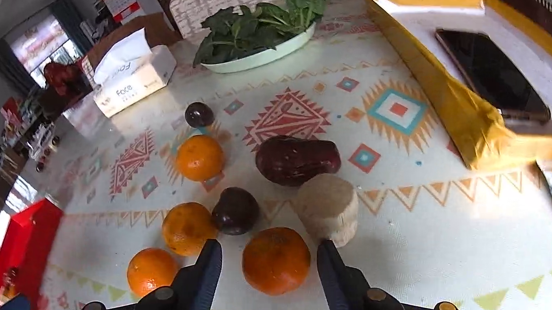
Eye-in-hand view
[request] Measured side to side, is the orange @ (276, 261) larger than 2 cm?
[reply] Yes.
[request] When you look at this picture and think about how far things are from the camera, which would you say is nearer, the lone dark plum @ (199, 114) or the orange @ (276, 261)? Reply in plain English.
[reply] The orange is in front.
[request] Check which of the tissue box @ (132, 79) and the dark red fruit @ (296, 160) is farther from the camera. Reply in plain English.
[reply] The more distant is the tissue box.
[request] What distance is there between the orange @ (276, 261) and the beige chunk @ (328, 211)? Reply in plain English.
[reply] Roughly 3.1 cm.
